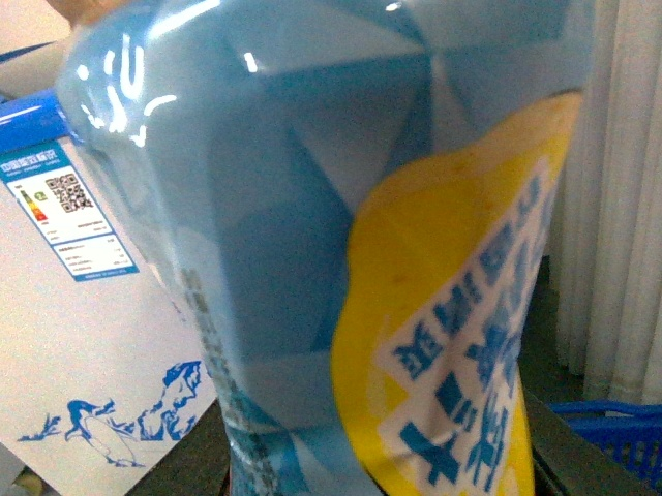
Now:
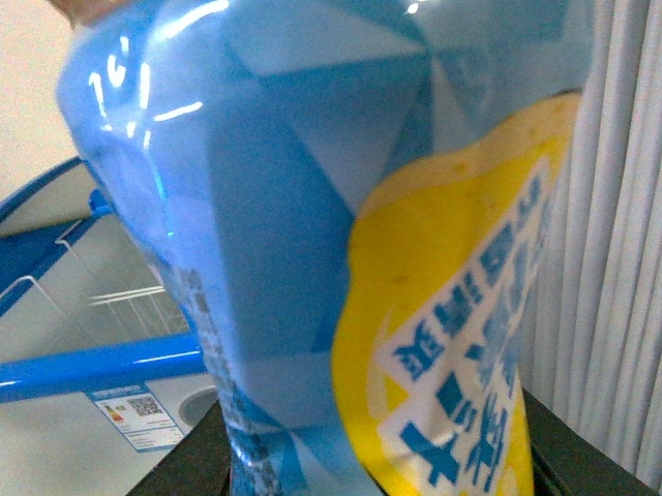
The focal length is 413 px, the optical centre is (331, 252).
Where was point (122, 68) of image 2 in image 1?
moved
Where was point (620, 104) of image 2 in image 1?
out of view
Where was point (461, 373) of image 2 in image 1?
moved
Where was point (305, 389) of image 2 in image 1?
moved
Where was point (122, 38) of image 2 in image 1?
moved
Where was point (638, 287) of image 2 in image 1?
out of view
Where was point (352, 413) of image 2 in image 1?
moved
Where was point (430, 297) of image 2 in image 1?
moved
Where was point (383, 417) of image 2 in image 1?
moved
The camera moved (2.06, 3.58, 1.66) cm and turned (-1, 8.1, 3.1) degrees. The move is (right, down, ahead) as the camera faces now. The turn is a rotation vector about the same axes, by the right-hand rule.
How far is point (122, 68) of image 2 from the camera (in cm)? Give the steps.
Same point in image 1: it moved, so can't triangulate
Estimated depth ≈ 5.4 cm
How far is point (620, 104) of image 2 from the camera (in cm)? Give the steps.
Same point in image 1: out of view, so can't triangulate
Estimated depth ≈ 36.8 cm
